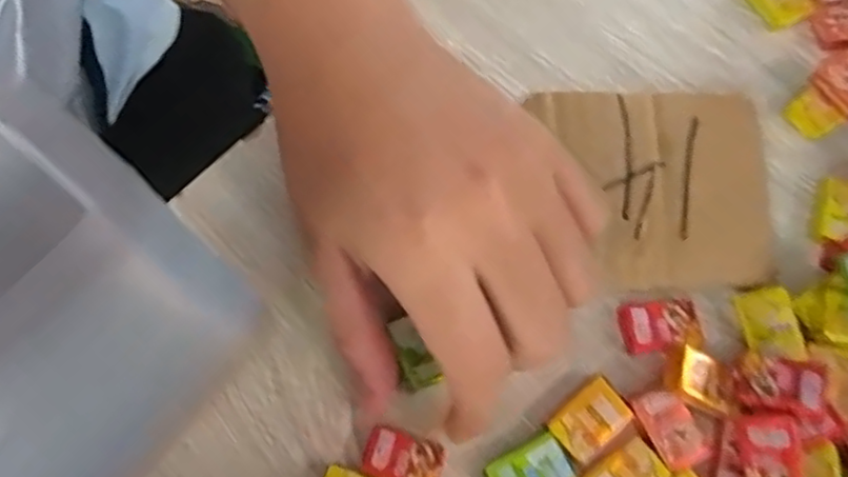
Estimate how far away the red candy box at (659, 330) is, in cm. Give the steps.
Edge pixels: (619, 331), (699, 320)
Real size ≈ 2.9 cm
Apparent size = √((699 − 619)² + (331 − 320)²) = 81 px
Focal length ≈ 680 px
Distance from the camera = focal length × real size ÷ apparent size = 680 × 2.9 ÷ 81 = 24.3 cm
